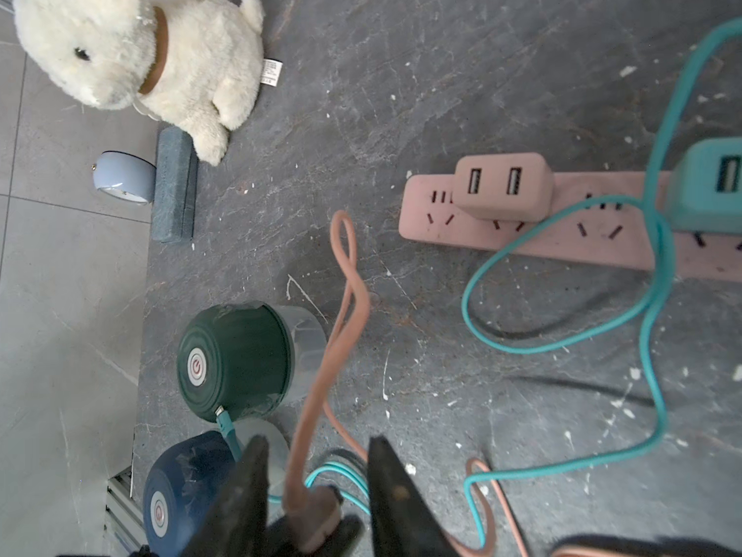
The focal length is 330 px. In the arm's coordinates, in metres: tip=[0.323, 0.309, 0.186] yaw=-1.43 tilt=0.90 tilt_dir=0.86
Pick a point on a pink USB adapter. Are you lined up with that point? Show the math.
Pink USB adapter: at (501, 188)
Where the gripper would land if lowered straight down: (324, 450)
Offset right in the picture ≈ 0.033 m
Offset up in the picture ≈ 0.096 m
Picture right, in the arm's axes = (cos(yaw), sin(yaw)) = (cos(-1.43), sin(-1.43)) = (0.140, -0.990)
Picture up, in the arm's axes = (-sin(yaw), cos(yaw)) = (0.990, 0.140)
Move = offset right × picture right + offset up × picture up = 0.033 × (0.140, -0.990) + 0.096 × (0.990, 0.140) = (0.100, -0.019) m
Target = tip + move = (0.323, 0.309) + (0.100, -0.019) = (0.423, 0.290) m
Distance to move = √(0.100² + (-0.019)²) = 0.102 m
Lined up (within 0.02 m)? 0.102 ≥ 0.02, so no
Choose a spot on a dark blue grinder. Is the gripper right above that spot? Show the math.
Dark blue grinder: at (183, 493)
Where the gripper would land if lowered straight down: (324, 450)
Offset right in the picture ≈ -0.190 m
Offset up in the picture ≈ -0.086 m
Picture right, in the arm's axes = (cos(yaw), sin(yaw)) = (cos(-1.43), sin(-1.43)) = (0.140, -0.990)
Picture up, in the arm's axes = (-sin(yaw), cos(yaw)) = (0.990, 0.140)
Move = offset right × picture right + offset up × picture up = -0.190 × (0.140, -0.990) + (-0.086) × (0.990, 0.140) = (-0.112, 0.176) m
Target = tip + move = (0.323, 0.309) + (-0.112, 0.176) = (0.211, 0.485) m
Distance to move = √((-0.112)² + 0.176²) = 0.209 m
Lined up (within 0.02 m)? 0.209 ≥ 0.02, so no
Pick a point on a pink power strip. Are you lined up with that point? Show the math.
Pink power strip: at (569, 242)
Where the gripper would land if lowered straight down: (324, 450)
Offset right in the picture ≈ 0.055 m
Offset up in the picture ≈ 0.076 m
Picture right, in the arm's axes = (cos(yaw), sin(yaw)) = (cos(-1.43), sin(-1.43)) = (0.140, -0.990)
Picture up, in the arm's axes = (-sin(yaw), cos(yaw)) = (0.990, 0.140)
Move = offset right × picture right + offset up × picture up = 0.055 × (0.140, -0.990) + 0.076 × (0.990, 0.140) = (0.083, -0.044) m
Target = tip + move = (0.323, 0.309) + (0.083, -0.044) = (0.406, 0.265) m
Distance to move = √(0.083² + (-0.044)²) = 0.094 m
Lined up (within 0.02 m)? 0.094 ≥ 0.02, so no
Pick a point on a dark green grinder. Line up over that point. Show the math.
Dark green grinder: at (235, 361)
Where the gripper would land if lowered straight down: (324, 450)
Offset right in the picture ≈ -0.135 m
Offset up in the picture ≈ 0.008 m
Picture right, in the arm's axes = (cos(yaw), sin(yaw)) = (cos(-1.43), sin(-1.43)) = (0.140, -0.990)
Picture up, in the arm's axes = (-sin(yaw), cos(yaw)) = (0.990, 0.140)
Move = offset right × picture right + offset up × picture up = -0.135 × (0.140, -0.990) + 0.008 × (0.990, 0.140) = (-0.011, 0.135) m
Target = tip + move = (0.323, 0.309) + (-0.011, 0.135) = (0.312, 0.444) m
Distance to move = √((-0.011)² + 0.135²) = 0.135 m
Lined up already (within 0.02 m)? 0.135 ≥ 0.02, so no
